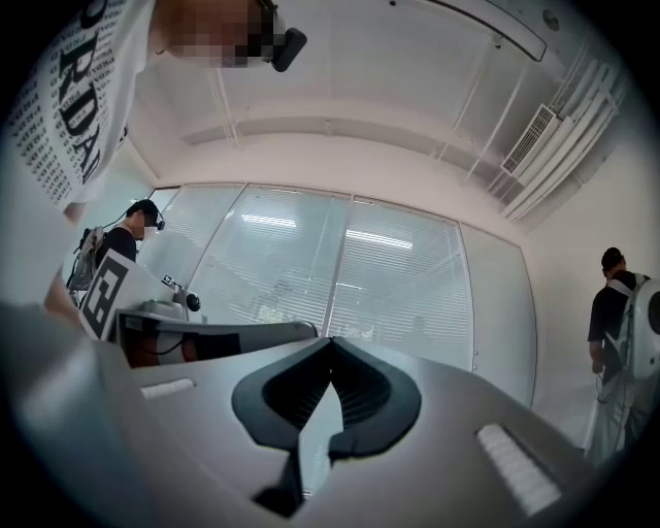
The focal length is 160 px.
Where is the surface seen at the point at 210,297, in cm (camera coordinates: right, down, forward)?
(-94.4, 28.9, 103.5)

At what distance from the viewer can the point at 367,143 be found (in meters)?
1.986

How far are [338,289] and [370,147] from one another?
2088 millimetres

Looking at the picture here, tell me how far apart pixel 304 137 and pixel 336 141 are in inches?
20.57

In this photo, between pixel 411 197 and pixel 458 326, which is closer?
pixel 458 326

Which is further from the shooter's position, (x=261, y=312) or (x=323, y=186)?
(x=323, y=186)

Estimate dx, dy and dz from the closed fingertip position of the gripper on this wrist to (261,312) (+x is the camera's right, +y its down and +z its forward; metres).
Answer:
(-0.478, 0.312, 0.904)

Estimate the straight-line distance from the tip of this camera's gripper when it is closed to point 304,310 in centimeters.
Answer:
97.9

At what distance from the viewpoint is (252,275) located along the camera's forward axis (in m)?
1.122

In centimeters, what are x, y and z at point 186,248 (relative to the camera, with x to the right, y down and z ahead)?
(-141.8, -12.8, 120.2)

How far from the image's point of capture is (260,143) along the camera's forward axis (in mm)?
2007

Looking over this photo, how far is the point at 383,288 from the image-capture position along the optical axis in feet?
3.646

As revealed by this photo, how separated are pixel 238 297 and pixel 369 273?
1.003 metres

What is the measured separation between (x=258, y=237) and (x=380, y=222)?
1.098m

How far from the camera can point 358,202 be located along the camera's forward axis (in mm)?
1470

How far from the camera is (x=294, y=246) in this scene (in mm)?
1237

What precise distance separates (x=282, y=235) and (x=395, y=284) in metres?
1.000

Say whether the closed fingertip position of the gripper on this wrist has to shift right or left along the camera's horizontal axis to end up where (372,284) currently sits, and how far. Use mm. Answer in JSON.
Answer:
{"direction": "right", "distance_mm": 320}

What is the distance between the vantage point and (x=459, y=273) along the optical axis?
3.867ft

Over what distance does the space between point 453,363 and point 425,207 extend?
4.786ft

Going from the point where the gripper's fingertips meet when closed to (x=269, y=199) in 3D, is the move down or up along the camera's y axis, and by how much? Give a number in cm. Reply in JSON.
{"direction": "up", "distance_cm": 67.9}

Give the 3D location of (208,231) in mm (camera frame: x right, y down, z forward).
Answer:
(-1193, -289, 1286)

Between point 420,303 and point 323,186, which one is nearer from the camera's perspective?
point 420,303

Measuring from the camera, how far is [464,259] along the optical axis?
123.7 centimetres

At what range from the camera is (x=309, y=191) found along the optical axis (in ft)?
4.972
